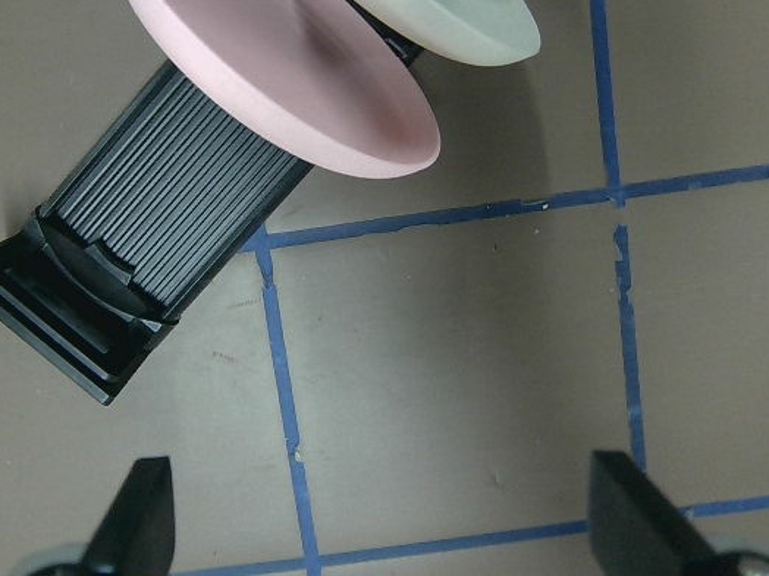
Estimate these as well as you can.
The side offset from the fingertips to the plate located at (251, 25) works out to 5.2 centimetres to the left.
Depth-wise, along the approach, the plate located at (251, 25) lies in front of the fingers by 22.0 centimetres.
In the gripper's frame, the plate located at (251, 25) sits relative to its pointing line, up or down, at 14.1 centimetres up.
